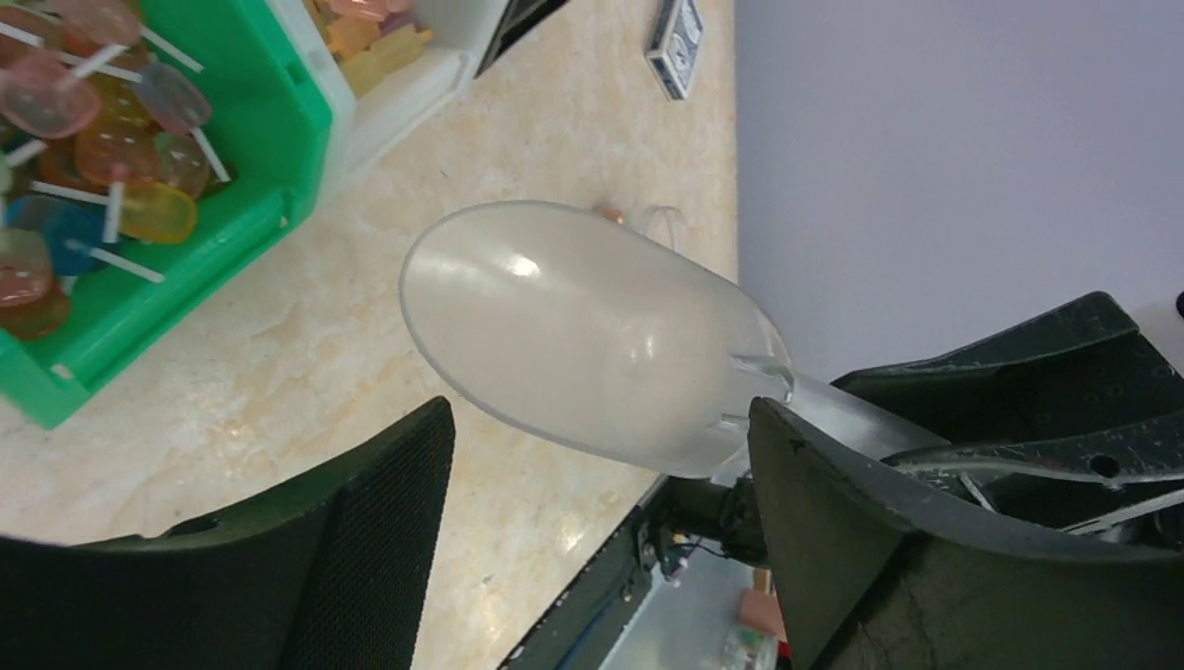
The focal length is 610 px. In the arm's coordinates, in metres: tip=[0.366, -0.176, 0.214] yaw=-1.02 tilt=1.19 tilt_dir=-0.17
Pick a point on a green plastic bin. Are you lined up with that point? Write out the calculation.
Green plastic bin: pixel (272, 119)
Where the gripper would land if lowered vertically: (534, 404)
Error right in the picture ≈ -0.004 m
Error up in the picture ≈ 0.087 m
Picture right, in the arm's axes = (cos(yaw), sin(yaw)) = (cos(-1.02), sin(-1.02)) = (0.523, -0.852)
Picture up, in the arm's axes = (-sin(yaw), cos(yaw)) = (0.852, 0.523)
Move = error right × picture right + error up × picture up = -0.004 × (0.523, -0.852) + 0.087 × (0.852, 0.523) = (0.072, 0.049) m
Target = tip + move = (0.366, -0.176) + (0.072, 0.049) = (0.438, -0.127) m
Length of the move = √(0.072² + 0.049²) = 0.087 m
Lined up (within 0.02 m)? 0.087 ≥ 0.02, so no
